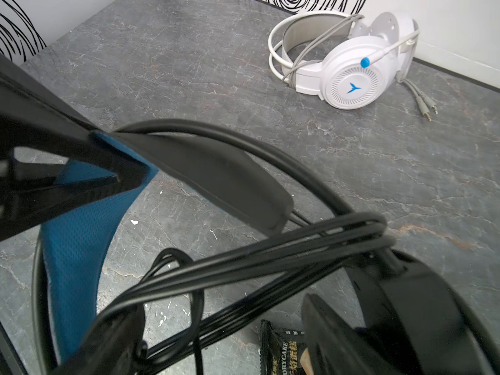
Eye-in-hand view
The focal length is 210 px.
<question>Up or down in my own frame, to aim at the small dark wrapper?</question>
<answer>down</answer>
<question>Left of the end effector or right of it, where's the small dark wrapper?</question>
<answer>right</answer>
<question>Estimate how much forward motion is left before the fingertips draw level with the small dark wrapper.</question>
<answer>2.6in</answer>
